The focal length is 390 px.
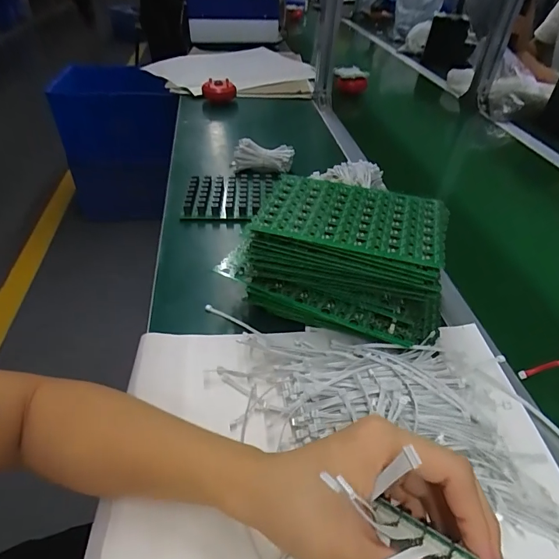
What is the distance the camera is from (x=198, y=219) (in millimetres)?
611

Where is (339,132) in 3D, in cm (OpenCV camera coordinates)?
(16.9, -41.2, 110.4)

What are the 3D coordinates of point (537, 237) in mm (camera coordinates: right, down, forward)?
(710, -116, 1084)

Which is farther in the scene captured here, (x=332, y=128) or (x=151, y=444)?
(x=332, y=128)

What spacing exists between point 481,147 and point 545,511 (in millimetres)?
1070

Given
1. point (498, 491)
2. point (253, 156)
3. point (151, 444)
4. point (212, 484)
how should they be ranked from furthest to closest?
point (253, 156)
point (498, 491)
point (151, 444)
point (212, 484)

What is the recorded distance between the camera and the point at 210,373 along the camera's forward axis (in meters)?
0.396

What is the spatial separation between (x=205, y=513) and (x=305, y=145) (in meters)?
0.995

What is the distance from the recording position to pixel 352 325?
39.2 cm

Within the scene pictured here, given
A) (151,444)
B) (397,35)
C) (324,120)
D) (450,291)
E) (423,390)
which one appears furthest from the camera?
(397,35)

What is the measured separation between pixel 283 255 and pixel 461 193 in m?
1.015

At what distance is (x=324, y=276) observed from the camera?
399mm

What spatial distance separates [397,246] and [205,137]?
0.605 meters

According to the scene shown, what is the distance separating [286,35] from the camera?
165.0 centimetres

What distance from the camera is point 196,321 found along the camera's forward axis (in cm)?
46.3

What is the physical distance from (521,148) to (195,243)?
97.7 centimetres

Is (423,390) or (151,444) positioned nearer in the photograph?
(151,444)

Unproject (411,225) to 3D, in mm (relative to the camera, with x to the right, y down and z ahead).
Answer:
(133, -54, 395)

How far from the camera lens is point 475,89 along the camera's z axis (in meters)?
1.105

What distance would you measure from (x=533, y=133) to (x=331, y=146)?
527mm

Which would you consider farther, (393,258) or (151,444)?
(393,258)

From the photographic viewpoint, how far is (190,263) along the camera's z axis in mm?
542

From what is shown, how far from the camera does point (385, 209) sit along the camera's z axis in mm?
419
